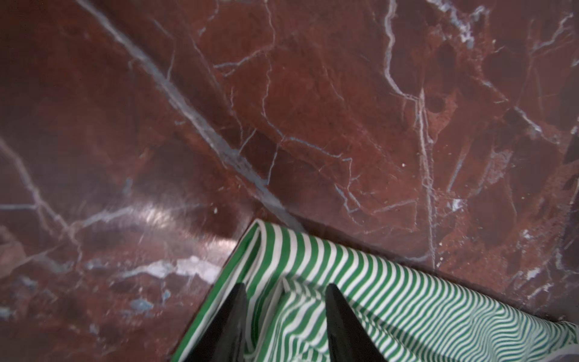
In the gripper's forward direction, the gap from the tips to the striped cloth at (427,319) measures 0.044 m.
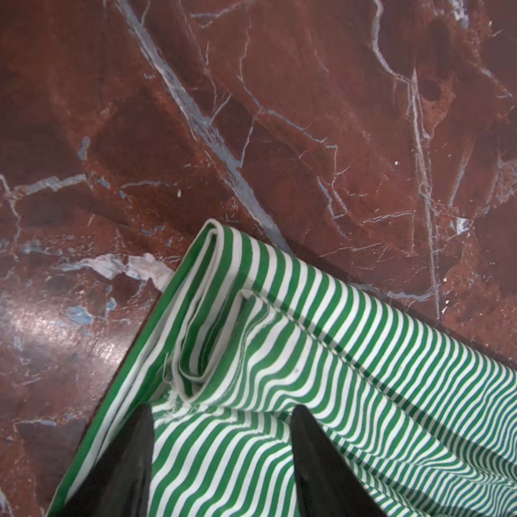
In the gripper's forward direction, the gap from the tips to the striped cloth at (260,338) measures 0.037 m.
